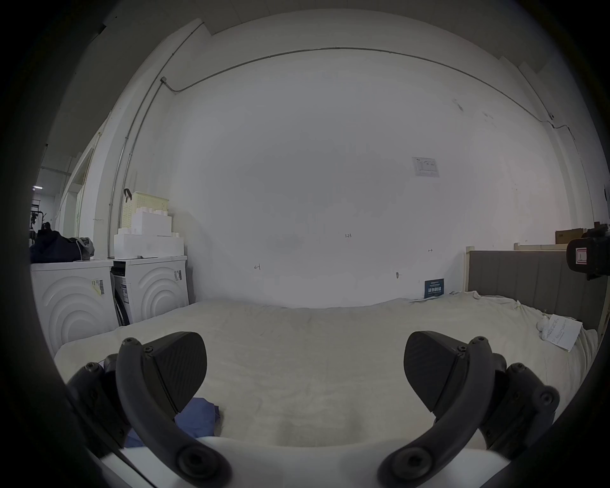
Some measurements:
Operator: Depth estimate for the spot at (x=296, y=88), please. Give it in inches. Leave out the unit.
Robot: 49.8
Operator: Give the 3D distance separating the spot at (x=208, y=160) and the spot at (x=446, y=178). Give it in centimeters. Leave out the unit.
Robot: 202.7
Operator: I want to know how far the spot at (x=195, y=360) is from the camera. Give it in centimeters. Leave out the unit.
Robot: 6.8
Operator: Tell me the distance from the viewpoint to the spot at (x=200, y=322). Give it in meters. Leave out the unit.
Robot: 0.775
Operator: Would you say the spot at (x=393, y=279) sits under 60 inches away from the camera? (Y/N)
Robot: Y.
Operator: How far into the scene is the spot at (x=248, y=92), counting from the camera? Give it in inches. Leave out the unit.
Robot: 52.6
